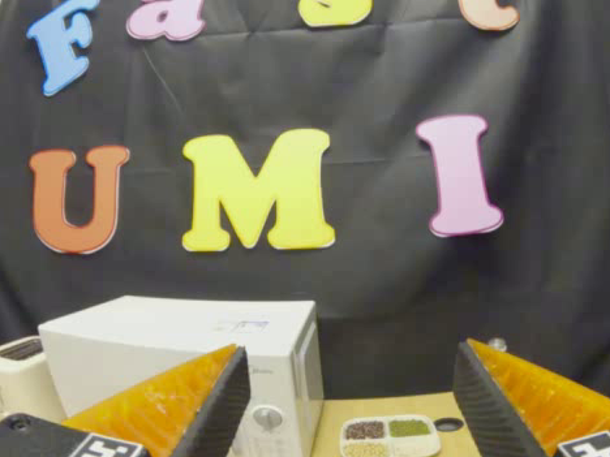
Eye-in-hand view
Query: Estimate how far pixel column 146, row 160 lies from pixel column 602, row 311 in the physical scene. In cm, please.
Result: 120.6 centimeters.
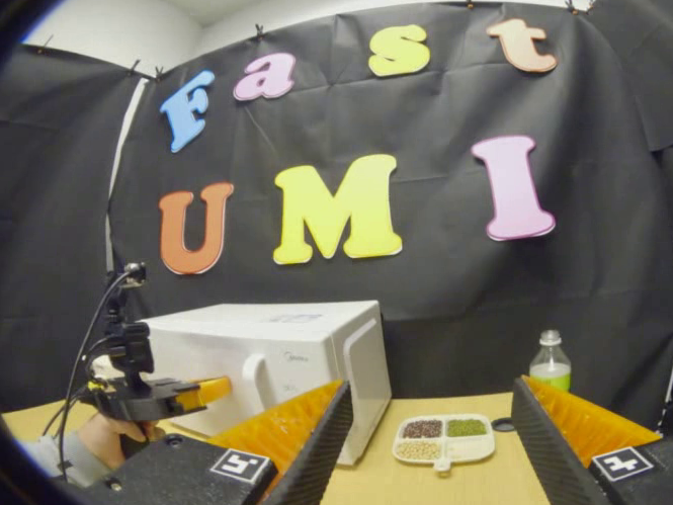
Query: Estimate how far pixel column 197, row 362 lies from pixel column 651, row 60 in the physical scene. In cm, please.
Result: 128.9 centimeters.
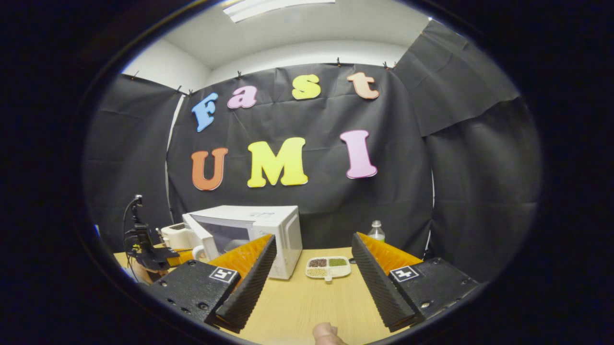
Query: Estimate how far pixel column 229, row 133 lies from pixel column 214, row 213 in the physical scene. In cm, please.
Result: 64.7 centimeters.
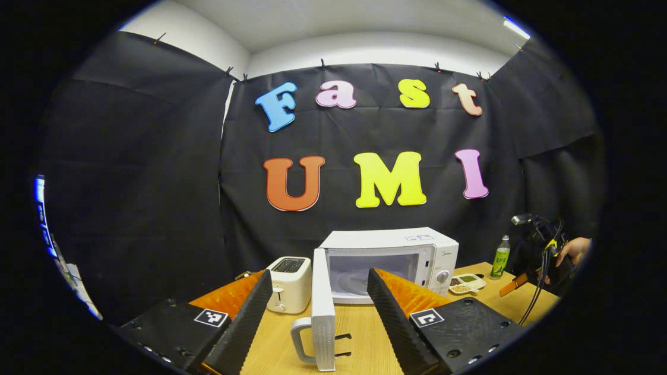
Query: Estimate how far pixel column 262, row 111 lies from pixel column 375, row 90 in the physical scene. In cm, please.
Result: 69.2 centimeters.
